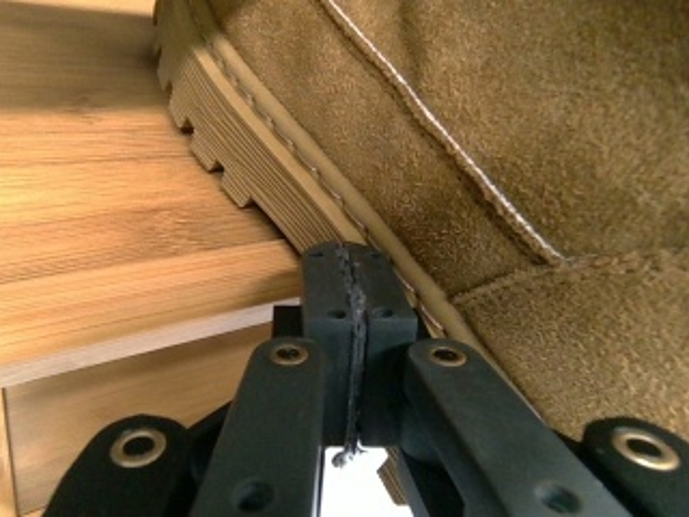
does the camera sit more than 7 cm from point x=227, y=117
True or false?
true
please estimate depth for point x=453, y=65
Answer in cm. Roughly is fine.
roughly 11 cm
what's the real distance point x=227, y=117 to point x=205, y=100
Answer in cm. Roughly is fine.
roughly 1 cm
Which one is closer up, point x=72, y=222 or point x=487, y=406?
point x=487, y=406
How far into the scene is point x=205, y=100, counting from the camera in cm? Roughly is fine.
roughly 14 cm
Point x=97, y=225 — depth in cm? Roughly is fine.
roughly 12 cm
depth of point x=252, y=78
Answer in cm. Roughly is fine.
roughly 14 cm
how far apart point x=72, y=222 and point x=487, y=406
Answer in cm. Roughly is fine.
roughly 11 cm
